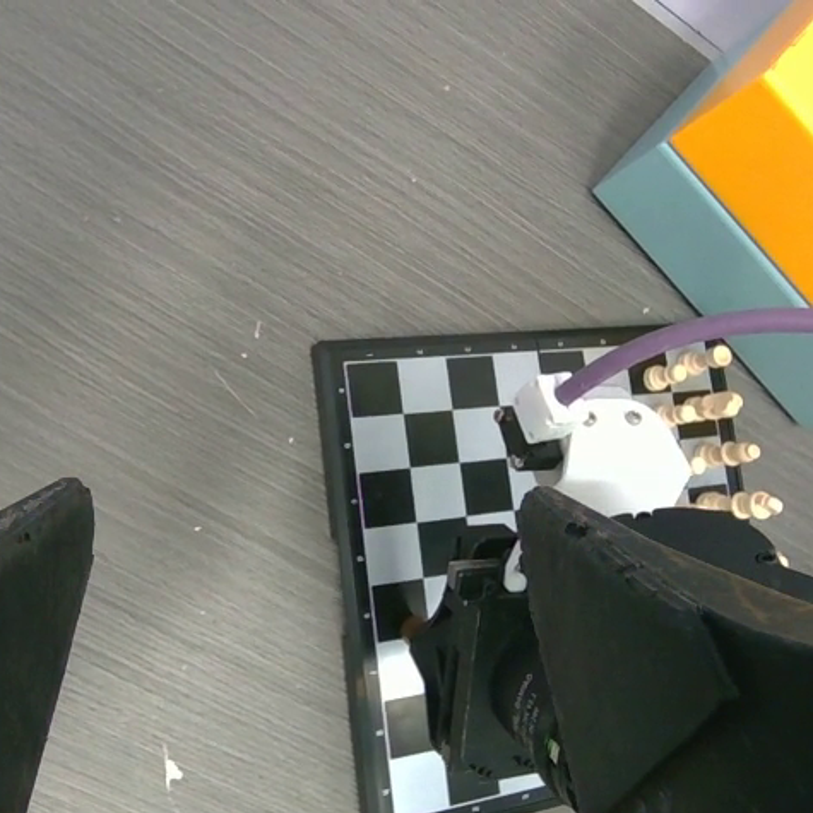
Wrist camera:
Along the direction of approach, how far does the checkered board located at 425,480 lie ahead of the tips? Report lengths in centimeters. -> 16.5
